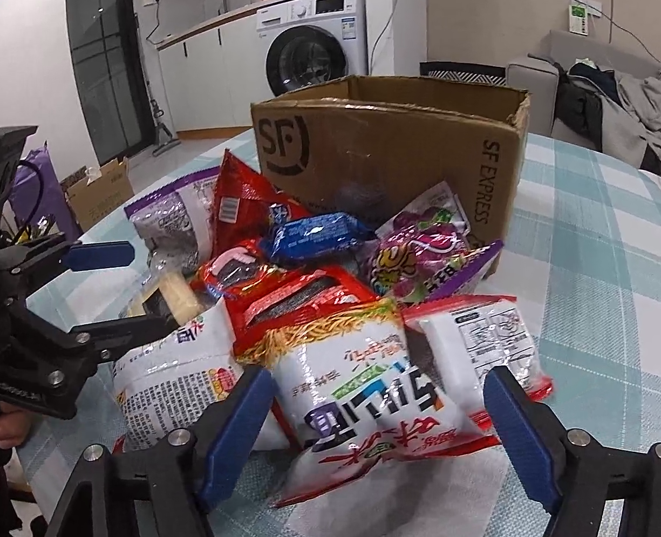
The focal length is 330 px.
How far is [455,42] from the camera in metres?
1.468

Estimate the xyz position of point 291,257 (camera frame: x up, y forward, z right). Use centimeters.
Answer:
(0.6, 19.4, -2.3)

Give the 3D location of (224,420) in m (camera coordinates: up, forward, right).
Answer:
(-0.039, 0.078, -0.029)

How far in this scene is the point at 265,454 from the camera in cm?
13.3

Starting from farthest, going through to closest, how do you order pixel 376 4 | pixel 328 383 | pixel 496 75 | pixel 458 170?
pixel 496 75 > pixel 376 4 > pixel 458 170 > pixel 328 383

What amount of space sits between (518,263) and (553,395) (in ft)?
0.344

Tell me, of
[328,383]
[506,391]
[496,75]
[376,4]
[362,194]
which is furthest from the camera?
[496,75]

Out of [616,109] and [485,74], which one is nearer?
[616,109]

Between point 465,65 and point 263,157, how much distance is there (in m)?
1.816

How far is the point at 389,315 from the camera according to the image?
12.9cm

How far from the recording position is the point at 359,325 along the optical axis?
0.404 ft

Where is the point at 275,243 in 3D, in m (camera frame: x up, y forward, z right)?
(0.015, 0.194, -0.033)

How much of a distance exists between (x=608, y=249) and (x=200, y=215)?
1.073 ft

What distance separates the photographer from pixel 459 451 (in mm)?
106

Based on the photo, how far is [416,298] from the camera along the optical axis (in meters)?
0.164

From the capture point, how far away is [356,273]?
0.665 ft

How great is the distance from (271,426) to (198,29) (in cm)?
245.7

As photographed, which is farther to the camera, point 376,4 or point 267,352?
point 376,4

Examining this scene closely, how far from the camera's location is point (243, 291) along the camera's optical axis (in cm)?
18.3

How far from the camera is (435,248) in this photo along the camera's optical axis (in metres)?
0.160

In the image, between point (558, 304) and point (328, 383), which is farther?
point (558, 304)

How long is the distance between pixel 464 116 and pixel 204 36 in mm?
2321

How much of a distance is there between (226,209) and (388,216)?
112 mm
